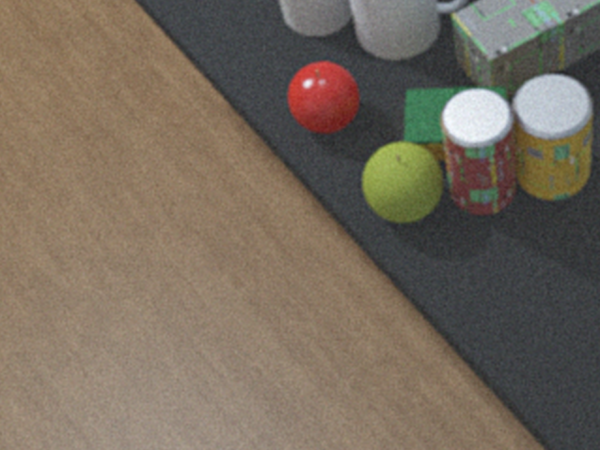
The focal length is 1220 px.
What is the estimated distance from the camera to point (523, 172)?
1173mm

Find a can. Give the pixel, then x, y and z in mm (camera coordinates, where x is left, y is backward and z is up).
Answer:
(480,151), at (-163, -1101, 67)

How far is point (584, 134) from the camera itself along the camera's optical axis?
111.4 centimetres

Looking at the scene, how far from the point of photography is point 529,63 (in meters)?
1.237

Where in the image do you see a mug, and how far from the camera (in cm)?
(401, 6), 125.2 cm

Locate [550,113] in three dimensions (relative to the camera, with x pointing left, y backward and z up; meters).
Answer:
(-0.230, -1.111, 0.103)

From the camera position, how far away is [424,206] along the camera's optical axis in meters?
1.164

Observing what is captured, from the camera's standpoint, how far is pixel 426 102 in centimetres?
123.7

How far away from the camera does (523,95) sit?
1128 mm

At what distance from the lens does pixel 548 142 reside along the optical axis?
1.107 meters

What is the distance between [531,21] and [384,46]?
166 millimetres

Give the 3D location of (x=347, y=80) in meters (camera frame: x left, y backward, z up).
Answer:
(-0.048, -1.243, 0.146)

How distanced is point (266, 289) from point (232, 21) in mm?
883

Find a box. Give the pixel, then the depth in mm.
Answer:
[552,17], 1217 mm

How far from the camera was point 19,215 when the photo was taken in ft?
7.827
